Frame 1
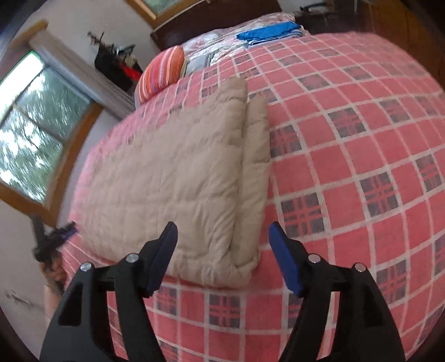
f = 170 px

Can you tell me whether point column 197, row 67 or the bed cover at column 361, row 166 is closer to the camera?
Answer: bed cover at column 361, row 166
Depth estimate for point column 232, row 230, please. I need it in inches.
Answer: 6.0
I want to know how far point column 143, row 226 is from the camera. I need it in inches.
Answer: 8.4
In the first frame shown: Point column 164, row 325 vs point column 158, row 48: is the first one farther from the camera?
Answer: no
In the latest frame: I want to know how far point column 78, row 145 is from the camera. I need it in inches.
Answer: 48.2
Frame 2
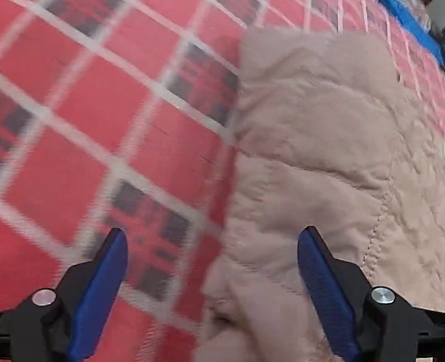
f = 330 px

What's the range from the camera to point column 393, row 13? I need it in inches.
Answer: 45.6
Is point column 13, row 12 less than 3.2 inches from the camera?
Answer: no
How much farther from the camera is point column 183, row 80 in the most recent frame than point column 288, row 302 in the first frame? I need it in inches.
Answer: 2.1
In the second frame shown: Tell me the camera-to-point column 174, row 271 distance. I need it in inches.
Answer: 5.8
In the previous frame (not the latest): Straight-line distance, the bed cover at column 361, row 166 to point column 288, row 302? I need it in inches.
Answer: 6.3
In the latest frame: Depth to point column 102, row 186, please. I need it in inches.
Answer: 5.6
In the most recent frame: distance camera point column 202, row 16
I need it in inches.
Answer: 8.2
